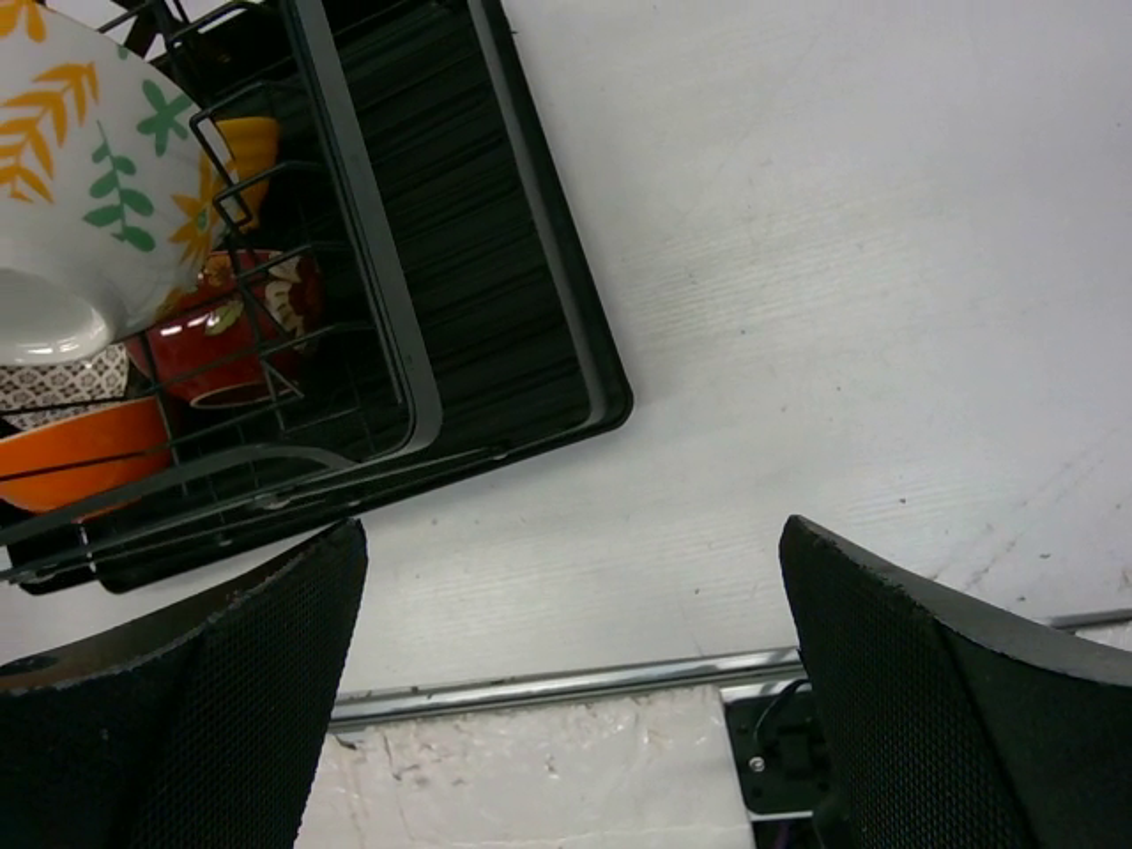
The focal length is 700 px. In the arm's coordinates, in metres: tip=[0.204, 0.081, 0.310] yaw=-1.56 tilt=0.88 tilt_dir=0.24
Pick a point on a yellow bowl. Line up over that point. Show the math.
Yellow bowl: at (253, 137)
Going straight down, the gripper lands at: (705, 453)
Error right in the image ~ -0.243 m
Error up in the image ~ 0.182 m
Image right, in the arm's axes = (cos(yaw), sin(yaw)) = (cos(-1.56), sin(-1.56)) = (0.011, -1.000)
Image up, in the arm's axes = (-sin(yaw), cos(yaw)) = (1.000, 0.011)
Move = error right * image right + error up * image up = -0.243 * (0.011, -1.000) + 0.182 * (1.000, 0.011) = (0.179, 0.245) m
New position = tip + move = (0.204, 0.081) + (0.179, 0.245) = (0.383, 0.326) m
Length of the move = sqrt(0.179**2 + 0.245**2) = 0.303 m
Lined up already (within 0.02 m)? 0.303 >= 0.02, so no
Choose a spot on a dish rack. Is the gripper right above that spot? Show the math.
Dish rack: at (466, 361)
Going straight down, the gripper lands at: (705, 453)
Error right in the image ~ -0.147 m
Error up in the image ~ 0.058 m
Image right, in the arm's axes = (cos(yaw), sin(yaw)) = (cos(-1.56), sin(-1.56)) = (0.011, -1.000)
Image up, in the arm's axes = (-sin(yaw), cos(yaw)) = (1.000, 0.011)
Move = error right * image right + error up * image up = -0.147 * (0.011, -1.000) + 0.058 * (1.000, 0.011) = (0.056, 0.148) m
New position = tip + move = (0.204, 0.081) + (0.056, 0.148) = (0.260, 0.229) m
Length of the move = sqrt(0.056**2 + 0.148**2) = 0.158 m
Lined up (within 0.02 m)? 0.158 >= 0.02, so no
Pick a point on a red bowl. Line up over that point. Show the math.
Red bowl: at (198, 345)
Going straight down, the gripper lands at: (705, 453)
Error right in the image ~ -0.244 m
Error up in the image ~ 0.060 m
Image right, in the arm's axes = (cos(yaw), sin(yaw)) = (cos(-1.56), sin(-1.56)) = (0.011, -1.000)
Image up, in the arm's axes = (-sin(yaw), cos(yaw)) = (1.000, 0.011)
Move = error right * image right + error up * image up = -0.244 * (0.011, -1.000) + 0.060 * (1.000, 0.011) = (0.057, 0.245) m
New position = tip + move = (0.204, 0.081) + (0.057, 0.245) = (0.261, 0.326) m
Length of the move = sqrt(0.057**2 + 0.245**2) = 0.252 m
Lined up already (within 0.02 m)? 0.252 >= 0.02, so no
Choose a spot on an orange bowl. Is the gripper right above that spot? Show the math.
Orange bowl: at (124, 428)
Going straight down, the gripper lands at: (705, 453)
Error right in the image ~ -0.324 m
Error up in the image ~ 0.015 m
Image right, in the arm's axes = (cos(yaw), sin(yaw)) = (cos(-1.56), sin(-1.56)) = (0.011, -1.000)
Image up, in the arm's axes = (-sin(yaw), cos(yaw)) = (1.000, 0.011)
Move = error right * image right + error up * image up = -0.324 * (0.011, -1.000) + 0.015 * (1.000, 0.011) = (0.011, 0.324) m
New position = tip + move = (0.204, 0.081) + (0.011, 0.324) = (0.215, 0.405) m
Length of the move = sqrt(0.011**2 + 0.324**2) = 0.324 m
Lined up (within 0.02 m)? 0.324 >= 0.02, so no
